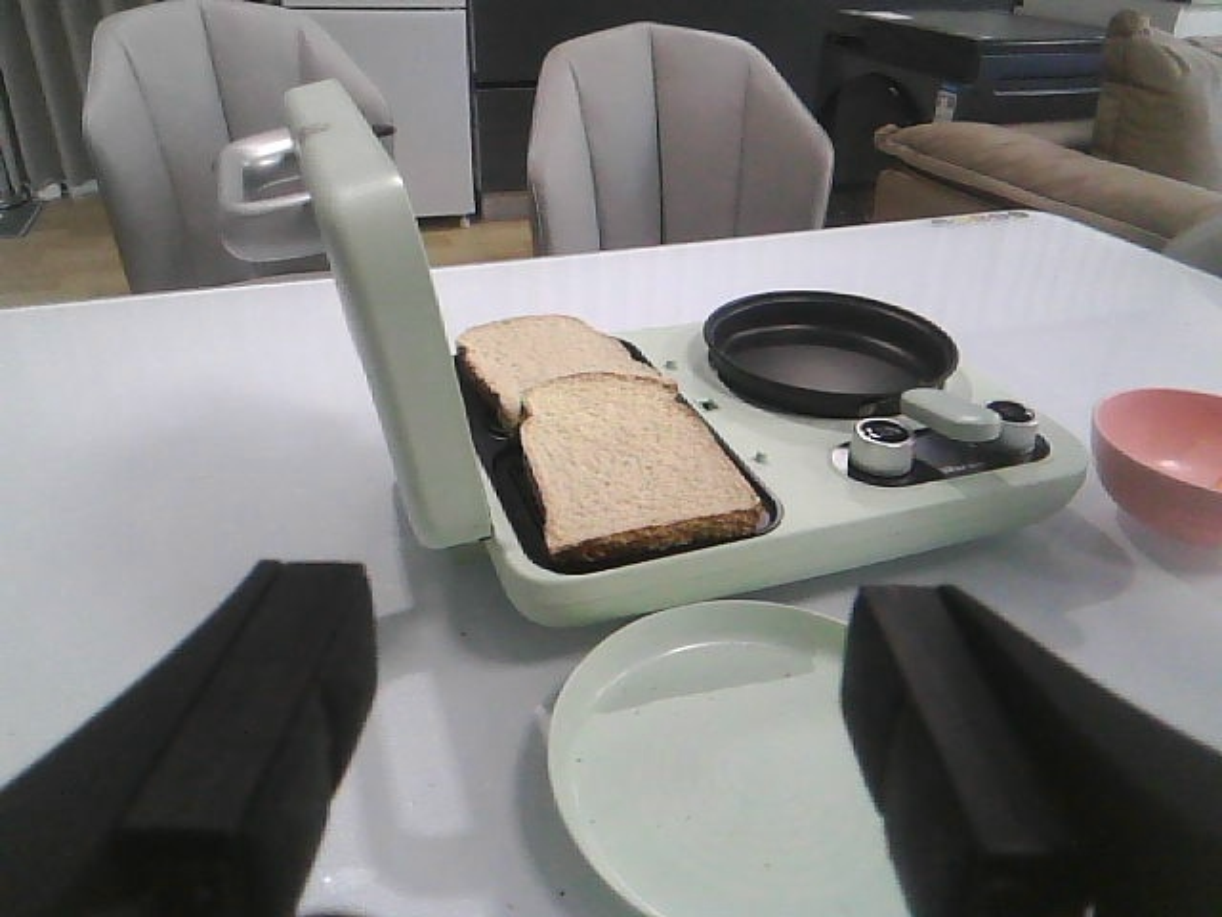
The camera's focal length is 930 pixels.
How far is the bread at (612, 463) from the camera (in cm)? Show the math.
Physical size ~ 10.3 cm
Edges: (533, 478), (719, 444)
Size in the image = sqrt((719 - 533)**2 + (478 - 444)**2) = 189 px
Distance = focal length * physical size / size in the image = 930 * 10.3 / 189 = 50.7 cm
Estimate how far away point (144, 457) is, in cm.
62.5
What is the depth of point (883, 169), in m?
1.97
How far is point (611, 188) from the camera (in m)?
1.44
